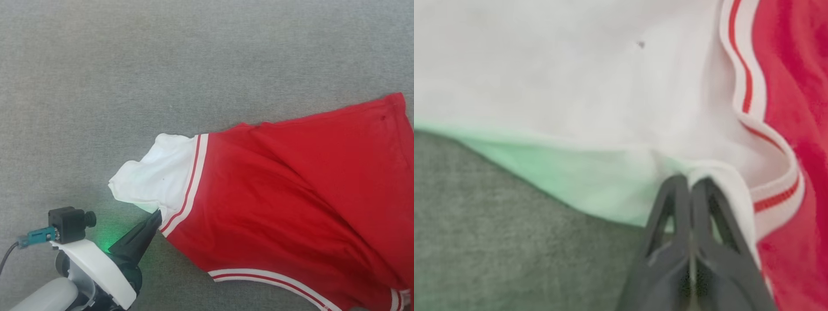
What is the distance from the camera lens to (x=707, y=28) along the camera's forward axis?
0.526 feet

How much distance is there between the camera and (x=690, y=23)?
0.517 ft

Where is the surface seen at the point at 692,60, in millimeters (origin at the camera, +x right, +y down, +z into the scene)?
(26, -35, 154)

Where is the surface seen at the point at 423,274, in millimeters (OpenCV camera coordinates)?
(-40, 24, 96)

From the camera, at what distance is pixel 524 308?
105 mm

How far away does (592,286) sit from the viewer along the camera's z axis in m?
0.11

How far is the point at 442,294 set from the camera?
3.83 inches

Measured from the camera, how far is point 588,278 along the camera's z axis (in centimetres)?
11.4

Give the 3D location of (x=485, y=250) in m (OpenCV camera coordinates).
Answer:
(-0.030, 0.021, 0.103)

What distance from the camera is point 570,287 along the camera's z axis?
11.1cm

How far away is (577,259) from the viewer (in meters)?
0.11

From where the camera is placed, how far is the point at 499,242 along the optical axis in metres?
0.10
